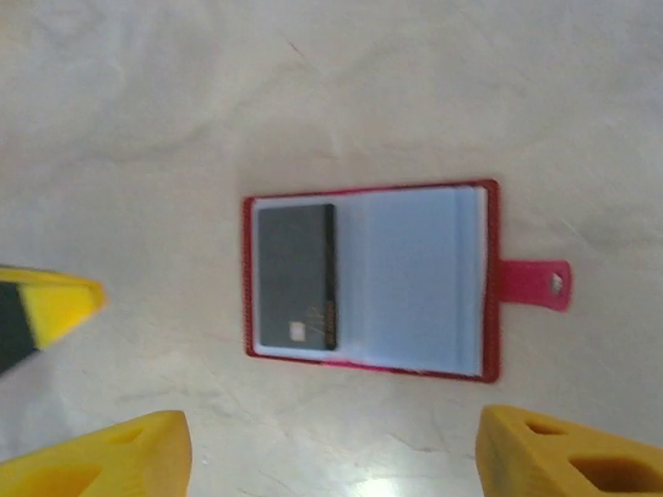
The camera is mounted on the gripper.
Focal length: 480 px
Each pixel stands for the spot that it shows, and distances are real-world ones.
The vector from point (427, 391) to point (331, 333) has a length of six centimetres.
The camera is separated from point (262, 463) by thirty-one centimetres.
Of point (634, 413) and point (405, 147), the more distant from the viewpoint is point (405, 147).
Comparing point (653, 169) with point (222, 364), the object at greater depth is point (222, 364).
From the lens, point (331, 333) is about twenty-eight centimetres away.
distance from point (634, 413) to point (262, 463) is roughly twenty-one centimetres
